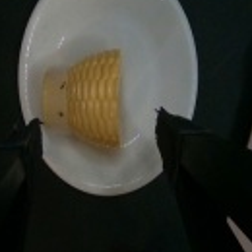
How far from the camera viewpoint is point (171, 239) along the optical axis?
0.631 ft

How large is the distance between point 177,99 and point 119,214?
62mm

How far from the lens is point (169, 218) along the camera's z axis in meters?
0.191

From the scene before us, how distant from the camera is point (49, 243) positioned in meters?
0.188

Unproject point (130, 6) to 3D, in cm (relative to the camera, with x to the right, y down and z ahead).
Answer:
(0.3, -5.2, 17.6)

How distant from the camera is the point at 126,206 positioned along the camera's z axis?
0.620 ft

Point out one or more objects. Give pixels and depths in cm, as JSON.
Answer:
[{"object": "corn", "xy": [90, 95], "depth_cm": 14.7}, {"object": "small white plate", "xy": [156, 33], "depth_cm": 17.9}]

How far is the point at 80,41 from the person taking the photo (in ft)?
0.582

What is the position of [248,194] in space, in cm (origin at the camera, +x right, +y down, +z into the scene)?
(3.1, 1.3, 8.4)

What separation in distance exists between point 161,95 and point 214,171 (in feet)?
0.285

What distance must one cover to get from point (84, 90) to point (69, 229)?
74 mm

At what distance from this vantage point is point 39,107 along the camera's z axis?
170mm

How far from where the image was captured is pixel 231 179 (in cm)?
9.1

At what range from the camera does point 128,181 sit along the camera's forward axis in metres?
0.181

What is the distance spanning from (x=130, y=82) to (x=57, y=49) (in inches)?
1.81
